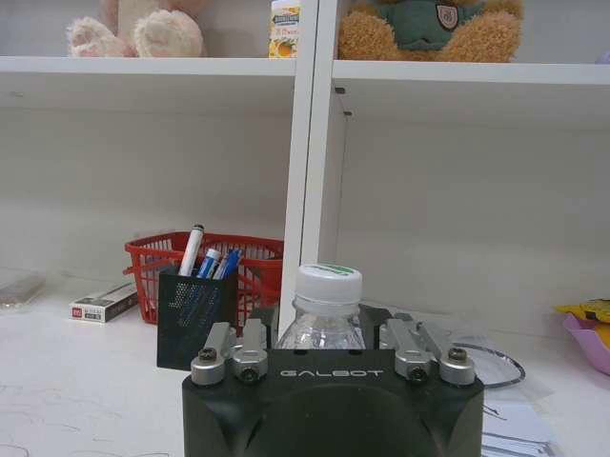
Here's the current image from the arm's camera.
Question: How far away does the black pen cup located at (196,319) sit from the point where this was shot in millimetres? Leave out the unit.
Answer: 408

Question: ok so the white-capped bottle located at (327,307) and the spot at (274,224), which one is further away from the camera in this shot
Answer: spot at (274,224)

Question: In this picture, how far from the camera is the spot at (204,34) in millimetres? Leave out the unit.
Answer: 638

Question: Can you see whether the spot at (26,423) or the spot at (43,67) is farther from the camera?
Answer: spot at (43,67)

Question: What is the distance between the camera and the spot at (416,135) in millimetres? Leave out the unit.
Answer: 588

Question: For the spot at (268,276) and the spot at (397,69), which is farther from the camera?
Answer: spot at (268,276)

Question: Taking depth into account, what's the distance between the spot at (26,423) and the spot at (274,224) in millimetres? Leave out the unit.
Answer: 421

